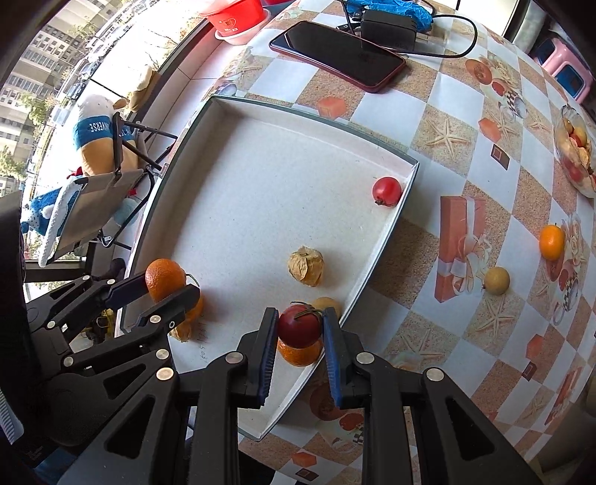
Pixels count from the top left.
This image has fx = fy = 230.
I need to know which is nearer the camera, the spot at (330, 412) or the spot at (438, 375). -> the spot at (438, 375)
the spot at (383, 376) further than 6 inches from cam -> no
Please identify which of the spot at (379, 273) and the spot at (171, 299) is nearest the camera. -> the spot at (171, 299)
Measure the straight-line distance from the spot at (379, 273) to the spot at (438, 375). -> 5.0 inches
Say the depth of the spot at (357, 325). -> 7.4 inches
